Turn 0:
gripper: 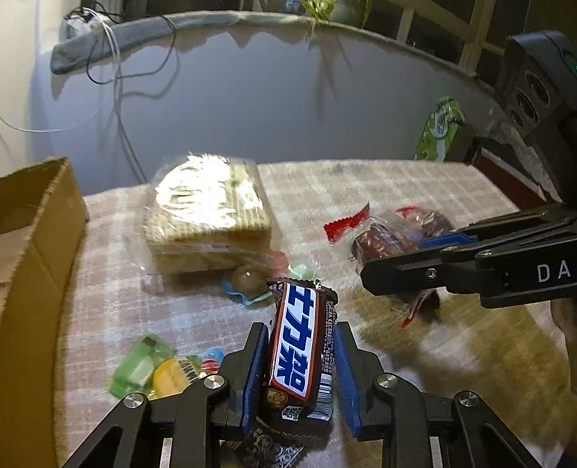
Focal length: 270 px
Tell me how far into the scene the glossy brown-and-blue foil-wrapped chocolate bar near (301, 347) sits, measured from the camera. 4.3 inches
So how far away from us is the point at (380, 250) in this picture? 5.6 inches
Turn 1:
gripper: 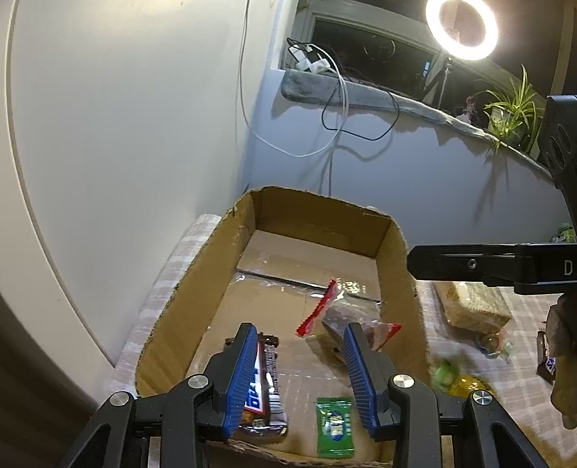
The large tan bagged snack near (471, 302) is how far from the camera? 9.1 inches
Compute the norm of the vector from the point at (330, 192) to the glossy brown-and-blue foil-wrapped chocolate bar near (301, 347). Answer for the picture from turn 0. 7.6 inches
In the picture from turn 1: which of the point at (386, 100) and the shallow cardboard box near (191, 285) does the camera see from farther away The point at (386, 100)
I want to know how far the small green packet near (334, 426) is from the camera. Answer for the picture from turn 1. 5.9 inches
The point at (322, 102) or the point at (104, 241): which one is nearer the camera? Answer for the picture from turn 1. The point at (104, 241)
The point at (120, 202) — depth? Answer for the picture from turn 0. 9.0 inches
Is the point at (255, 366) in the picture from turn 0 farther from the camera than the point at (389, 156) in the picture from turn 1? No
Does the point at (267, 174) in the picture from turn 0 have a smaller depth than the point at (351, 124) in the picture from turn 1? Yes
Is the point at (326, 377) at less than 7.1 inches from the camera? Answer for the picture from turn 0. Yes
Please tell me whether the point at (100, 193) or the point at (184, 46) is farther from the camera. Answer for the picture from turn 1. The point at (184, 46)
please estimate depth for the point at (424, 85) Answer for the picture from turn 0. 28.4 inches
